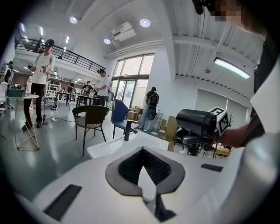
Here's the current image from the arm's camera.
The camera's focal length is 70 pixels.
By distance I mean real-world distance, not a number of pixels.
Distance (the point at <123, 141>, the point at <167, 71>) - 352 cm
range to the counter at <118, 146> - 42 cm
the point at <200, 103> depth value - 229 cm
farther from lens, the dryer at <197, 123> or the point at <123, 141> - the point at <123, 141>
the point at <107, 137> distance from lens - 134 cm
